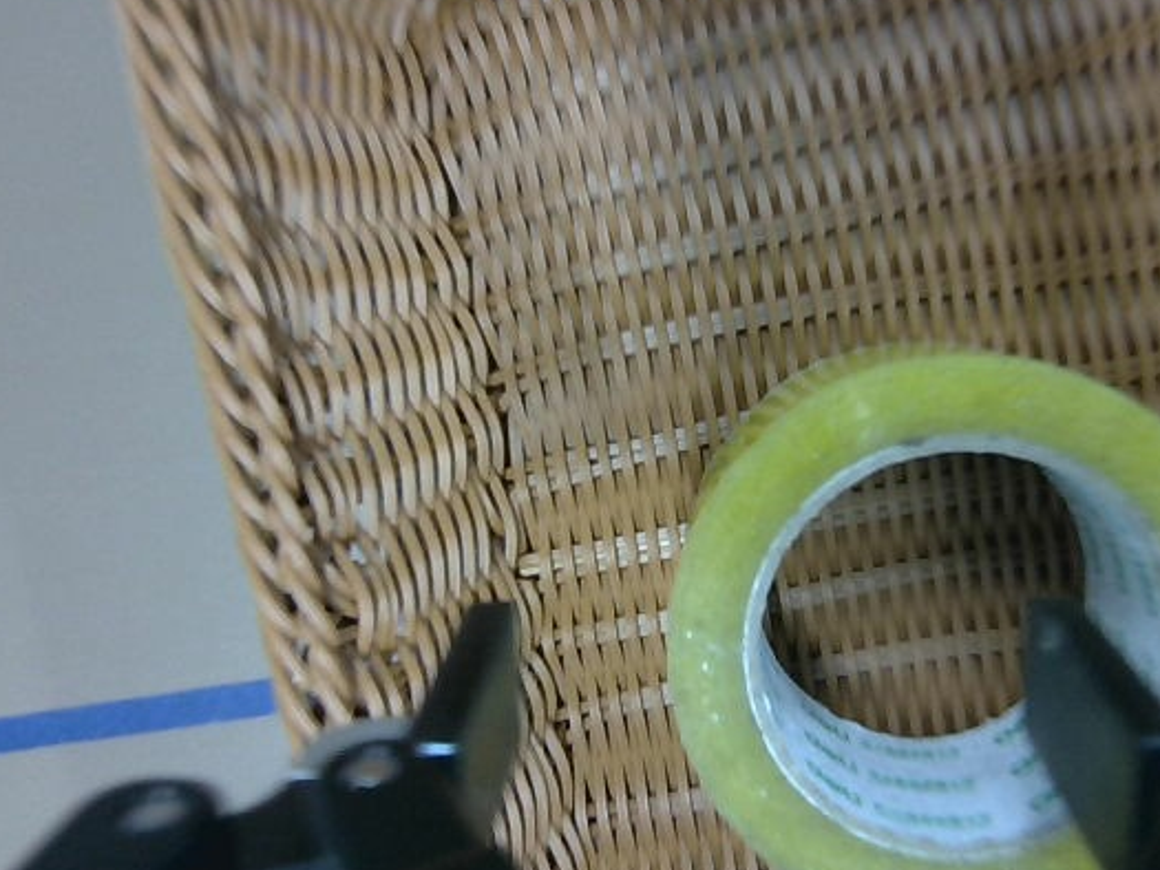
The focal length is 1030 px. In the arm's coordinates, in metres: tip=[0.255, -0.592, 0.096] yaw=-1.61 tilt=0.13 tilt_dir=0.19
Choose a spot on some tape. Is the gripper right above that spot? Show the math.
Tape: pixel (893, 826)
Going straight down, the gripper lands at: (771, 619)
Offset right in the picture ≈ 0.021 m
Offset up in the picture ≈ -0.039 m
Picture right, in the arm's axes = (cos(yaw), sin(yaw)) = (cos(-1.61), sin(-1.61)) = (-0.039, -0.999)
Picture up, in the arm's axes = (-sin(yaw), cos(yaw)) = (0.999, -0.039)
Move = offset right × picture right + offset up × picture up = 0.021 × (-0.039, -0.999) + (-0.039) × (0.999, -0.039) = (-0.040, -0.019) m
Target = tip + move = (0.255, -0.592) + (-0.040, -0.019) = (0.215, -0.611) m
Length of the move = √((-0.040)² + (-0.019)²) = 0.044 m
Lined up (within 0.02 m)? 0.044 ≥ 0.02, so no
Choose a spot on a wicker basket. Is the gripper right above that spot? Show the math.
Wicker basket: pixel (535, 160)
Going straight down, the gripper lands at: (771, 619)
Offset right in the picture ≈ -0.050 m
Offset up in the picture ≈ 0.083 m
Picture right, in the arm's axes = (cos(yaw), sin(yaw)) = (cos(-1.61), sin(-1.61)) = (-0.039, -0.999)
Picture up, in the arm's axes = (-sin(yaw), cos(yaw)) = (0.999, -0.039)
Move = offset right × picture right + offset up × picture up = -0.050 × (-0.039, -0.999) + 0.083 × (0.999, -0.039) = (0.085, 0.047) m
Target = tip + move = (0.255, -0.592) + (0.085, 0.047) = (0.340, -0.545) m
Length of the move = √(0.085² + 0.047²) = 0.097 m
Lined up (within 0.02 m)? 0.097 ≥ 0.02, so no
